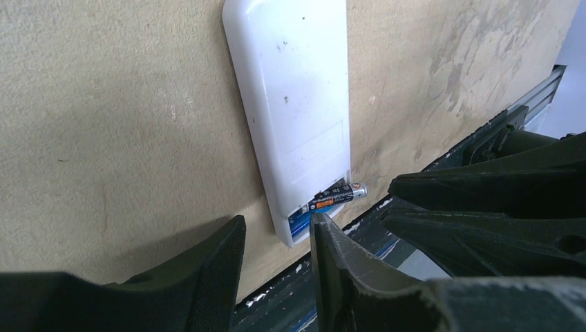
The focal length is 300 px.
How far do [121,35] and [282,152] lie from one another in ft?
0.23

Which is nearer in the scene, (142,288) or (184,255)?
(142,288)

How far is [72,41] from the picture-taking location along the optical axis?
0.08 m

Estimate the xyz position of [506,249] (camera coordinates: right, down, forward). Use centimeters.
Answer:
(9.3, 3.6, 13.0)

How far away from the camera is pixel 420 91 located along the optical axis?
23.3 centimetres

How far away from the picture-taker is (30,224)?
0.310 feet

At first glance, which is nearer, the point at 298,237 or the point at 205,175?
the point at 205,175

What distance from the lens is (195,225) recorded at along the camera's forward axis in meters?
0.14

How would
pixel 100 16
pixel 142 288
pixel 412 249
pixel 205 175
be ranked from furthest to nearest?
pixel 412 249, pixel 205 175, pixel 100 16, pixel 142 288

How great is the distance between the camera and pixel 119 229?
114mm

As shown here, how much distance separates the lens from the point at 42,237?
0.322 ft

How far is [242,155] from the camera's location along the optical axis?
140 millimetres

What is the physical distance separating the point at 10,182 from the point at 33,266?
32 mm

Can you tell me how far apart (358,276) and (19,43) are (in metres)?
0.11

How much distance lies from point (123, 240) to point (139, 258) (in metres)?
0.01

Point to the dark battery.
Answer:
(334, 198)

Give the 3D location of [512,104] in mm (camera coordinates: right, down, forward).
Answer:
(316, -94, 432)

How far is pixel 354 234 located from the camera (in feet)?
0.80
